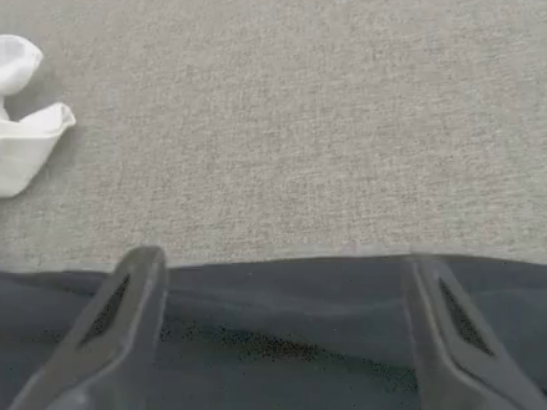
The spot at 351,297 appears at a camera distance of 17.1cm.
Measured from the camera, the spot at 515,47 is 22.2cm away.
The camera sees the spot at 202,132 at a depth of 22.9cm.
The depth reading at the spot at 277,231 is 19.1cm.
